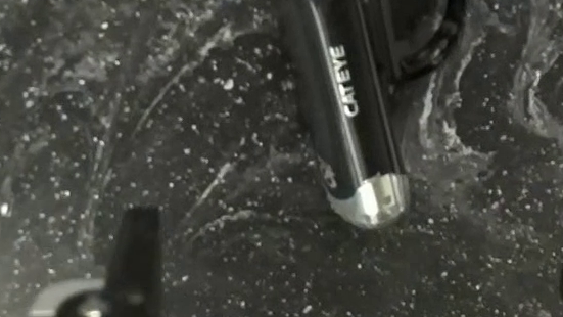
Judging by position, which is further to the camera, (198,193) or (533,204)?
(533,204)

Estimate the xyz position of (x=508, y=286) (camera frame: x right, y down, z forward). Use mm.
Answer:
(87, 49, 298)

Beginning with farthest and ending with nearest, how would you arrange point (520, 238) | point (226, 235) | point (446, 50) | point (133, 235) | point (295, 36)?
point (520, 238)
point (226, 235)
point (446, 50)
point (295, 36)
point (133, 235)

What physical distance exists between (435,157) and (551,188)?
0.161 feet

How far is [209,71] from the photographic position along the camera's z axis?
0.229m

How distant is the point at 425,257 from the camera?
0.282 metres

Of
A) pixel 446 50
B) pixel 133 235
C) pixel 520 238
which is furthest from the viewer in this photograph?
pixel 520 238

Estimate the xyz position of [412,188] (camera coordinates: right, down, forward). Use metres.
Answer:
(0.045, 0.011, 0.267)

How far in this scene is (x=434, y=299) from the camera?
0.293 meters

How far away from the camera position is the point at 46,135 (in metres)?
0.226

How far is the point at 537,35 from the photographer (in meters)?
0.251

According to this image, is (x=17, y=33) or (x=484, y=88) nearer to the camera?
(x=17, y=33)

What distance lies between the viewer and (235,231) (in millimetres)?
258

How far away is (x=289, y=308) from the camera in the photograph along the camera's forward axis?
0.915 feet

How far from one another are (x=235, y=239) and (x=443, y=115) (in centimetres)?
8.2

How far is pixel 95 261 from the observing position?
25.1cm

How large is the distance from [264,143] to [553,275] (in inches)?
5.25

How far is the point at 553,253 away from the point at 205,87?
0.153 meters

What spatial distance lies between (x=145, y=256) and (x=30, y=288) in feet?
0.441

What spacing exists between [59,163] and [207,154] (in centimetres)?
4.7

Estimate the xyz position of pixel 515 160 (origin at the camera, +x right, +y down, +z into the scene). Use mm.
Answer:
(81, 0, 271)

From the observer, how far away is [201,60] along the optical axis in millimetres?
227

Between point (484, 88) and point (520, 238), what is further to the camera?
point (520, 238)
